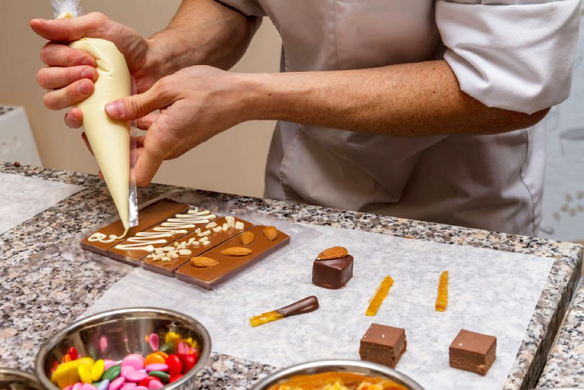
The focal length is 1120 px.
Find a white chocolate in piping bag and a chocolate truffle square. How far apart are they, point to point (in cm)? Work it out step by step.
White chocolate in piping bag: at (104, 126), depth ≈ 104.7 cm
Chocolate truffle square: at (473, 352), depth ≈ 81.0 cm
Offset in the image plane ≈ 35.3 cm
Depth offset = 104.7 - 81.0 = 23.7 cm
Straight-line distance = √(offset in the image plane² + depth offset²) = √(35.3² + 23.7²) = 42.5 cm
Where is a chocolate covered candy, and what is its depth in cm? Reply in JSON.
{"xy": [287, 311], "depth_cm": 89.0}
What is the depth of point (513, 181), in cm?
116.3
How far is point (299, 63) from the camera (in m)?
1.171
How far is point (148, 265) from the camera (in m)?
0.967
